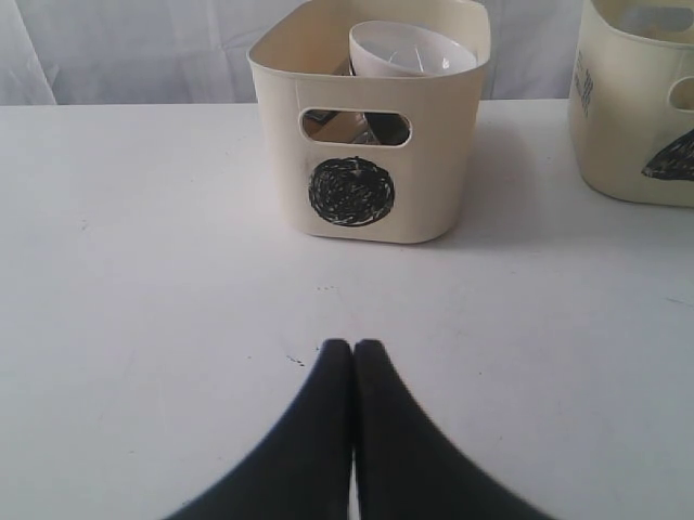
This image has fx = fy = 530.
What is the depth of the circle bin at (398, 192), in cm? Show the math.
Actual size ~ 15.3 cm
Edges: (262, 121), (474, 121)
Apparent size = 474 - 262 = 212 px
Distance from the camera = focal length * actual size / apparent size = 530 * 15.3 / 212 = 38.2 cm
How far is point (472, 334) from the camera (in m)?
0.35
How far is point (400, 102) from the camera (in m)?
0.35
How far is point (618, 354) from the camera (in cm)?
33.7
